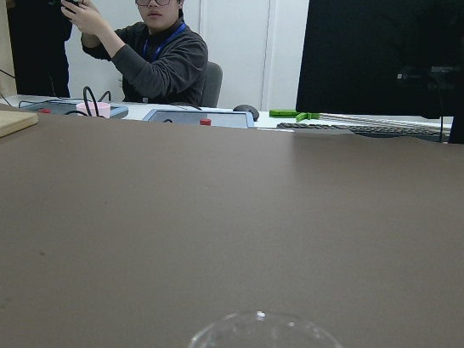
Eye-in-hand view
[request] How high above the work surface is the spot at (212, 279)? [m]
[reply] 0.000
